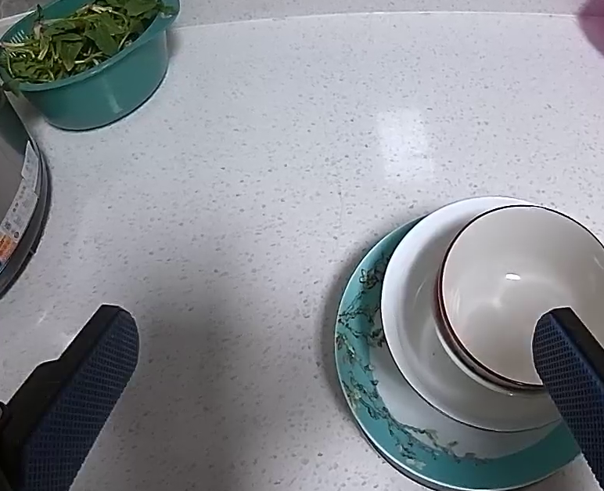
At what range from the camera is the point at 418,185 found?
42.0 cm

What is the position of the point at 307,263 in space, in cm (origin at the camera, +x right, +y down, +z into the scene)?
(0.4, 1.5, 39.4)

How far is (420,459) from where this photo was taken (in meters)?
0.282

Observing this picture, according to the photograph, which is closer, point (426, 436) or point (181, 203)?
point (426, 436)

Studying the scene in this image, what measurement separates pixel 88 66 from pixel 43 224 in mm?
167

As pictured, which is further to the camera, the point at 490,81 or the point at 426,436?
the point at 490,81

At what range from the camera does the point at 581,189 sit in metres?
0.403

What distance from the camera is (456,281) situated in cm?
27.5

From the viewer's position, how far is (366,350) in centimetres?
31.6

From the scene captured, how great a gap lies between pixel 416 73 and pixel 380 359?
1.075ft

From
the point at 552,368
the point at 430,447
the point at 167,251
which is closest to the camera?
the point at 552,368

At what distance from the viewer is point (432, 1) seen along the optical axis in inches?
21.35

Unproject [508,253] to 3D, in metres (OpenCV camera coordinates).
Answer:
(0.130, 0.007, 0.290)

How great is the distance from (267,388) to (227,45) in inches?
15.86

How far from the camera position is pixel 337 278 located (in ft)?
1.260

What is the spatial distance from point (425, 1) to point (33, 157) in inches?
19.22

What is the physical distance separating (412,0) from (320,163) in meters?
0.277

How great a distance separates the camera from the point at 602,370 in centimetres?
8.0

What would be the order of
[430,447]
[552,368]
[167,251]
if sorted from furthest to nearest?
[167,251]
[430,447]
[552,368]

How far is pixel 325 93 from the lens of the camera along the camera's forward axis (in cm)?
48.9

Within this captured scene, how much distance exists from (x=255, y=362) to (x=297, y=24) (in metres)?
0.410

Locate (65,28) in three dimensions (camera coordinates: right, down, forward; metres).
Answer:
(-0.260, -0.222, 0.442)

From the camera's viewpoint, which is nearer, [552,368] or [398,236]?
[552,368]
